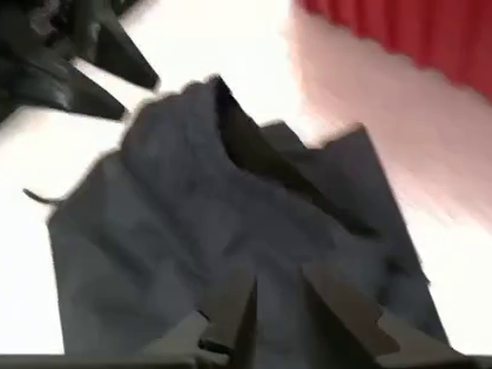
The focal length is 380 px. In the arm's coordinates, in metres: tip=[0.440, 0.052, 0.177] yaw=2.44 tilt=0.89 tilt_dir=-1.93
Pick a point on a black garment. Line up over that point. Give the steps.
Black garment: pixel (211, 199)
Spot straight below the gripper: (354, 347)
Gap right in the picture ≈ -0.093 m
Gap up in the picture ≈ 0.115 m
Picture right, in the arm's axes = (cos(yaw), sin(yaw)) = (cos(2.44), sin(2.44)) = (-0.764, 0.645)
Picture up, in the arm's axes = (-sin(yaw), cos(yaw)) = (-0.645, -0.764)
Move = gap right · picture right + gap up · picture up = -0.093 · (-0.764, 0.645) + 0.115 · (-0.645, -0.764) = (-0.003, -0.148) m
Goal = tip + move = (0.440, 0.052) + (-0.003, -0.148) = (0.437, -0.096) m
Length of the move = √((-0.003)² + (-0.148)²) = 0.148 m
Lined up to begin with (within 0.02 m)? 0.148 ≥ 0.02, so no
